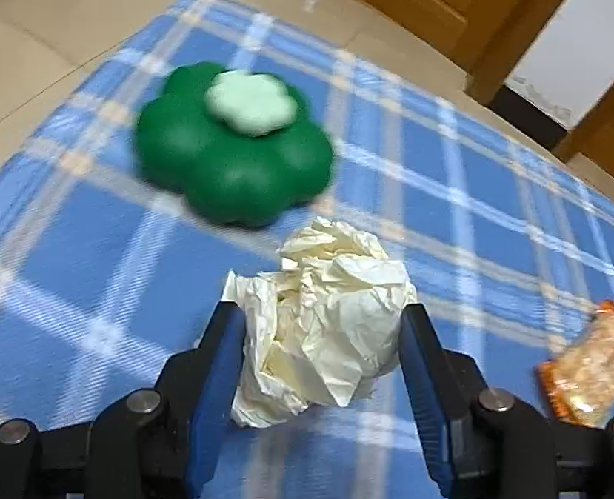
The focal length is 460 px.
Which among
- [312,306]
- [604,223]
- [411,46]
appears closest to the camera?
[312,306]

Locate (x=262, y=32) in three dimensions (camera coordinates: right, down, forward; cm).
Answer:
(-3.3, -15.1, 29.3)

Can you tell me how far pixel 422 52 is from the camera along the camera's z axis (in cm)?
170.5

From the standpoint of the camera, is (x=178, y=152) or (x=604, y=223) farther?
(x=604, y=223)

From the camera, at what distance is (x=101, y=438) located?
0.216 ft

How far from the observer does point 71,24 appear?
3.439 feet

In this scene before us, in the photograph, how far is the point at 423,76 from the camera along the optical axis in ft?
5.211

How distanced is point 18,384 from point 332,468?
112 millimetres

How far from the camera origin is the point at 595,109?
4.849 ft

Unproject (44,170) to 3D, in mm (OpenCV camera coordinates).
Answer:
(-114, -31, 170)

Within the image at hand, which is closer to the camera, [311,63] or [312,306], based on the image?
[312,306]

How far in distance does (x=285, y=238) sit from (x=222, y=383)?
0.114 metres

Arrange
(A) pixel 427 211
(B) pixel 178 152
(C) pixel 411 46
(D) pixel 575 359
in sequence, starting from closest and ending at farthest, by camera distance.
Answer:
(B) pixel 178 152, (D) pixel 575 359, (A) pixel 427 211, (C) pixel 411 46

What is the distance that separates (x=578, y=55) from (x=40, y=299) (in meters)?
1.798

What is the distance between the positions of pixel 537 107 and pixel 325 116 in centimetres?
165.5

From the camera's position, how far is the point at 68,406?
12.9 centimetres

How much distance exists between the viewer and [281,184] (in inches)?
7.48

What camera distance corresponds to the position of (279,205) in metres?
0.191

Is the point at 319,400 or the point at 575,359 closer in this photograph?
the point at 319,400

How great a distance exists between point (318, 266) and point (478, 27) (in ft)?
6.231

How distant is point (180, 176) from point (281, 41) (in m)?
0.165

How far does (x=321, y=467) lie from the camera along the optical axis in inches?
5.94

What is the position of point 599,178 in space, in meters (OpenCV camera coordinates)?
(1.336, -0.295, 1.753)
